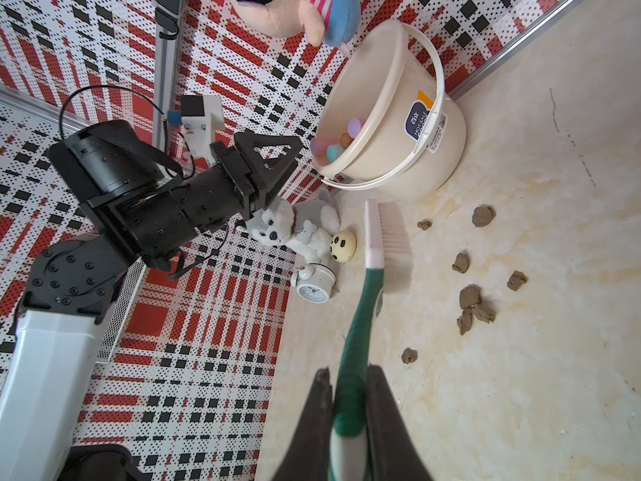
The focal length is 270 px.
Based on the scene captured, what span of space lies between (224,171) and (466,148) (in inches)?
14.02

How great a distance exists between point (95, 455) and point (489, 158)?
24.17 inches

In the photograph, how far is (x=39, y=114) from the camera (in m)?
0.703

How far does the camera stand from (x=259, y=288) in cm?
88.8

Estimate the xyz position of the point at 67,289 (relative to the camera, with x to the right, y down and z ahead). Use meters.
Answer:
(-0.228, 0.041, 0.270)

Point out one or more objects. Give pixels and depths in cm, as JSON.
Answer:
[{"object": "brush", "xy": [360, 316], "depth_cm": 12.0}]

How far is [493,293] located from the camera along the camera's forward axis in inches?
12.00

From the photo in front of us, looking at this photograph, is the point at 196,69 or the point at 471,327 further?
the point at 196,69

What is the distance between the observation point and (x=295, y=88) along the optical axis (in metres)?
0.573

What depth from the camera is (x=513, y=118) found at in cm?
34.5

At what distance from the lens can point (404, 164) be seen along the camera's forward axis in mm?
352

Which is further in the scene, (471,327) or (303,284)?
(303,284)

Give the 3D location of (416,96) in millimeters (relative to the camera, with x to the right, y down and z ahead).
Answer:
(124, -171, 329)

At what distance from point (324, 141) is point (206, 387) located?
0.665 meters

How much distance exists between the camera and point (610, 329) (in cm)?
20.8

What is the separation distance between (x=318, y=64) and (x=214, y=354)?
719mm

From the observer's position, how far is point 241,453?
29.42 inches

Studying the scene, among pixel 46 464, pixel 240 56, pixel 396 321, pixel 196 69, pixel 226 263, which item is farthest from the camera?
pixel 226 263
